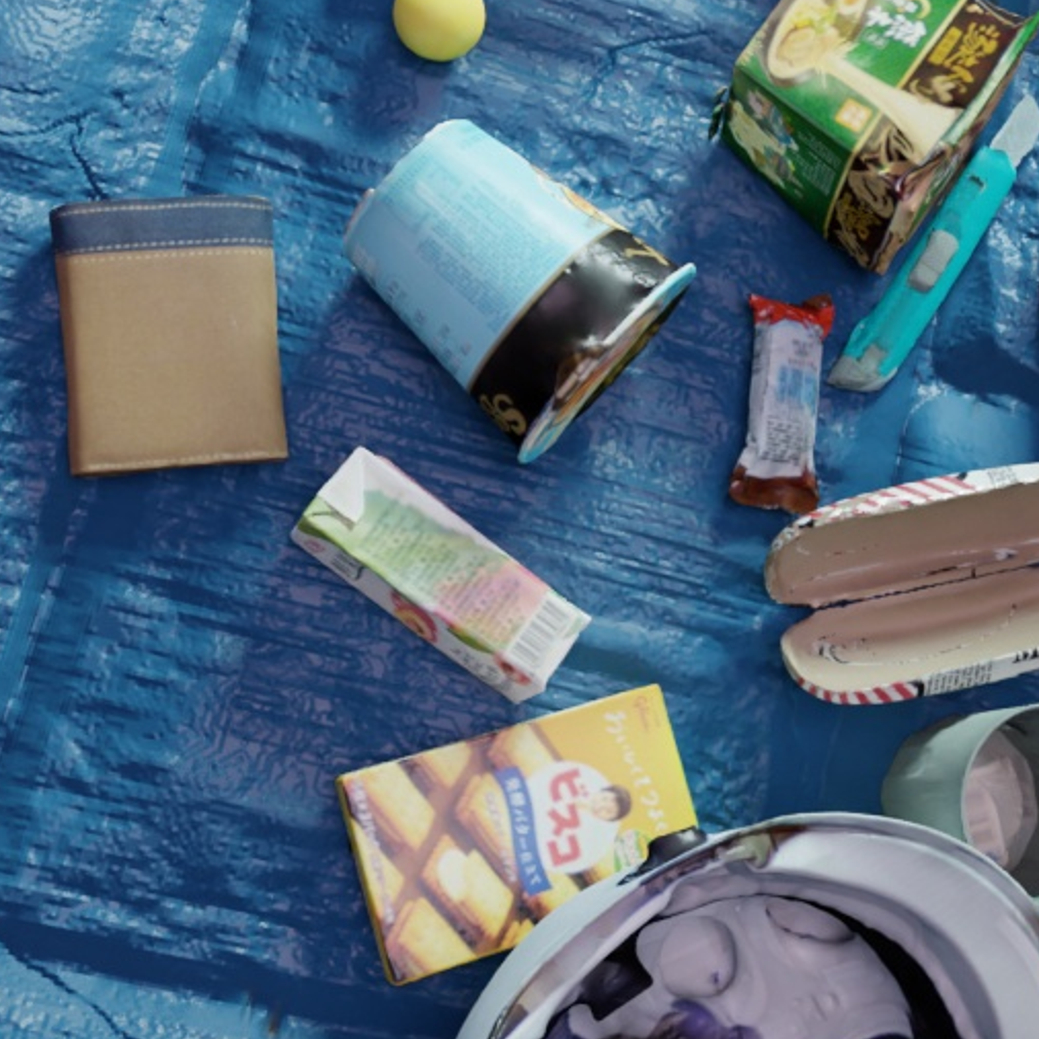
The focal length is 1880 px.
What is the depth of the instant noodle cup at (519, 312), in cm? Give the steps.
Endpoints: (402, 158), (618, 377)
True size ≈ 13.1 cm
Apparent size = √((618 - 402)² + (377 - 158)²) = 308 px
Depth = focal length · true size / apparent size = 1880 · 13.1 / 308 = 80.0 cm
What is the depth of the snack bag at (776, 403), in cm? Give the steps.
Endpoints: (790, 303), (772, 509)
True size ≈ 9.4 cm
Apparent size = √((790 - 772)² + (509 - 303)²) = 207 px
Depth = focal length · true size / apparent size = 1880 · 9.4 / 207 = 85.4 cm
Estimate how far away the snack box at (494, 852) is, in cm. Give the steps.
Endpoints: (361, 882), (688, 786)
True size ≈ 14.3 cm
Apparent size = √((688 - 361)² + (882 - 786)²) = 341 px
Depth = focal length · true size / apparent size = 1880 · 14.3 / 341 = 78.8 cm
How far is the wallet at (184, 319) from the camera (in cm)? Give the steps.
Endpoints: (168, 198), (168, 469)
True size ≈ 11.3 cm
Apparent size = 469 - 198 = 271 px
Depth = focal length · true size / apparent size = 1880 · 11.3 / 271 = 78.4 cm
